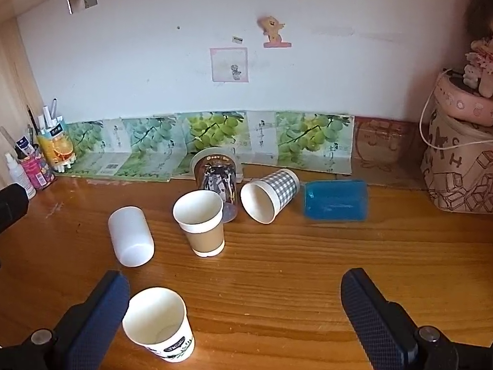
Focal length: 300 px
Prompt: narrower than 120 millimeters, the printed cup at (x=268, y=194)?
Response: yes

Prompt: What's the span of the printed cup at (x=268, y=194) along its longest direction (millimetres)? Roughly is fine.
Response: 101

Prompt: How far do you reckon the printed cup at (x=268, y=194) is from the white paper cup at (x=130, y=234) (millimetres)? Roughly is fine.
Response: 219

